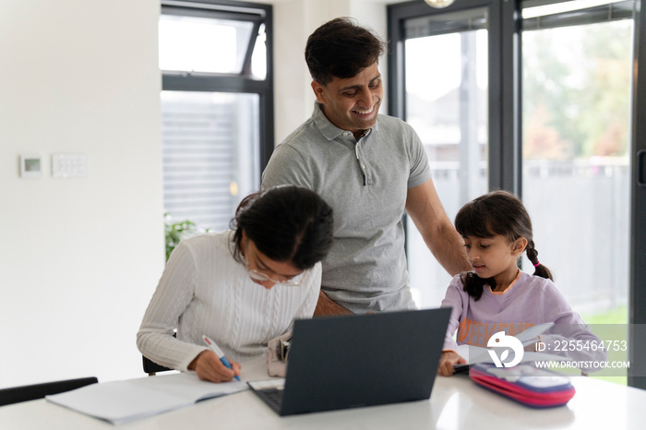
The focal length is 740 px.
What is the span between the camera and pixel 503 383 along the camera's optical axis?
57.9 inches

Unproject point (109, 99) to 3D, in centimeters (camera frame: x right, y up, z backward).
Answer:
(-95, 52, -328)

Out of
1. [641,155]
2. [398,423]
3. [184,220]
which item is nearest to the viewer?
[398,423]

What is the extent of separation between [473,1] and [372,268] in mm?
2107

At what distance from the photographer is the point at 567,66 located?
3.32 meters

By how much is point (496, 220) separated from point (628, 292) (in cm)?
147

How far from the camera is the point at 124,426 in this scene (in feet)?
4.33

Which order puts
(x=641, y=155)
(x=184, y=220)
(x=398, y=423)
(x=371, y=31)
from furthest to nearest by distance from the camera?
(x=184, y=220) → (x=641, y=155) → (x=371, y=31) → (x=398, y=423)

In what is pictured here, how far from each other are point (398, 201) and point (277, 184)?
0.36 m

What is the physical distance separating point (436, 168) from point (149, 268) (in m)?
1.63

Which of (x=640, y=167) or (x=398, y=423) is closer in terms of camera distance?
(x=398, y=423)

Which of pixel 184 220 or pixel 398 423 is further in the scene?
pixel 184 220

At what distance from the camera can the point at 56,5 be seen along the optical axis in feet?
10.2

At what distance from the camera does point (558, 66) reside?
11.0 ft

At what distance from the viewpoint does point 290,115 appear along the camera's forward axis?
13.4 ft

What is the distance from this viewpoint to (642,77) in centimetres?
296

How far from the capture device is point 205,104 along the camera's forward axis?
13.3 feet

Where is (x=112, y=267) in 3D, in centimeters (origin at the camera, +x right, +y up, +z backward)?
(-95, -24, -332)

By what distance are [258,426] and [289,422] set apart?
0.06 meters

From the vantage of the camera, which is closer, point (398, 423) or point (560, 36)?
point (398, 423)

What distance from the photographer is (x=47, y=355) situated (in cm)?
317

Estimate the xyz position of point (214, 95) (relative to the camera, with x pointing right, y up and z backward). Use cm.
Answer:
(-60, 66, -409)

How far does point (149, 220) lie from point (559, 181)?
1.92m
